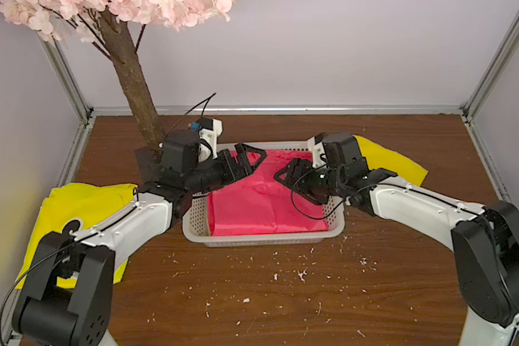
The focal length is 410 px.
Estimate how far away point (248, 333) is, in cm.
83.6
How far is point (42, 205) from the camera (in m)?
1.027
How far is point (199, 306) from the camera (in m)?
0.867
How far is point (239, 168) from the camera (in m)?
0.792
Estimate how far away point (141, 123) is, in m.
0.971
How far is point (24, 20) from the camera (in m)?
0.743
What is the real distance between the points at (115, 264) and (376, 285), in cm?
61.9
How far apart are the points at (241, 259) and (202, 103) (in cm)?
40.4
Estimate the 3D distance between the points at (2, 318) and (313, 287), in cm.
61.2
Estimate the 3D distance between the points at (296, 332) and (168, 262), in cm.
32.3
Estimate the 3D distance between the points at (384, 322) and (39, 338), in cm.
66.5
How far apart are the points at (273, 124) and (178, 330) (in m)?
0.621
